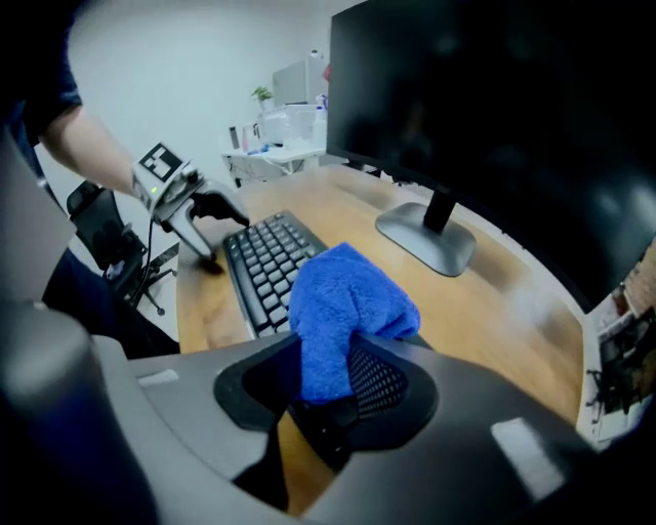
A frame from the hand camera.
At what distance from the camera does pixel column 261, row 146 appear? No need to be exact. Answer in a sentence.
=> Pixel column 261, row 146 sits 88 centimetres from the camera.
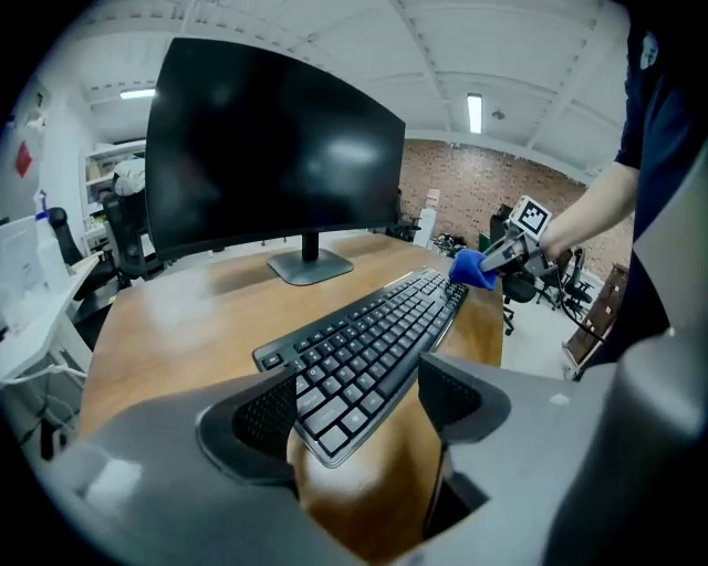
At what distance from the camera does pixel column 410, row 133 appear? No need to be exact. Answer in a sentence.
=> Pixel column 410, row 133 sits 323 centimetres from the camera.
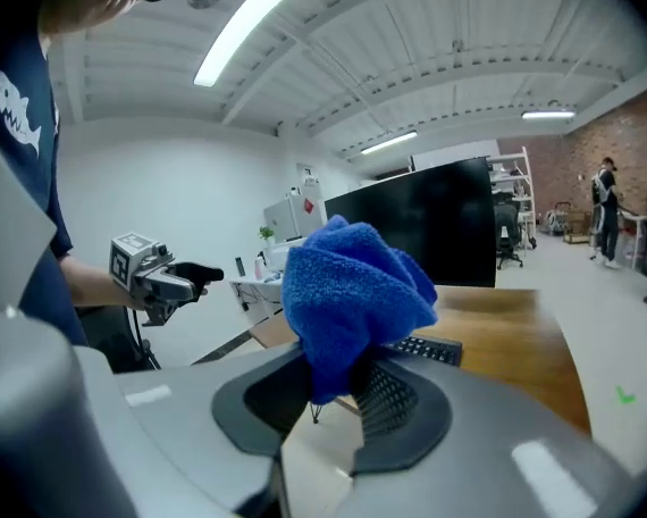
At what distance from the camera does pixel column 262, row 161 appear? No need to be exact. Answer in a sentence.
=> Pixel column 262, row 161 sits 218 centimetres from the camera.
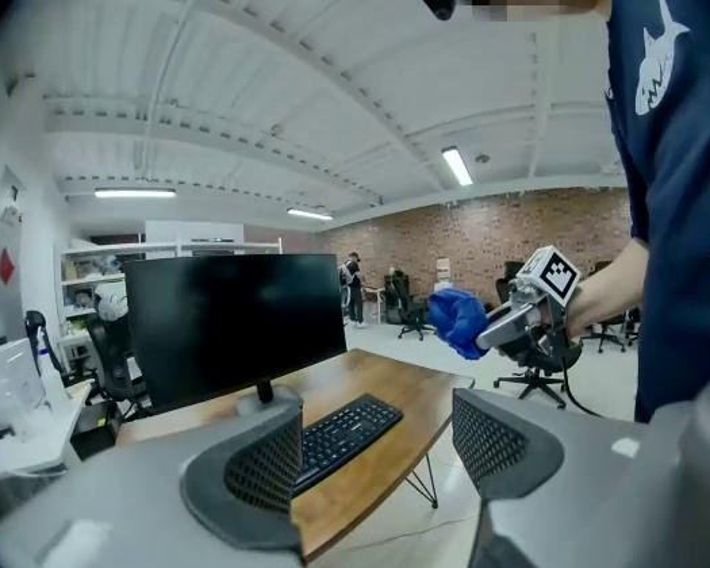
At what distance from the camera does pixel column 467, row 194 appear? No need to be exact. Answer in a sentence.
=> Pixel column 467, row 194 sits 357 centimetres from the camera.
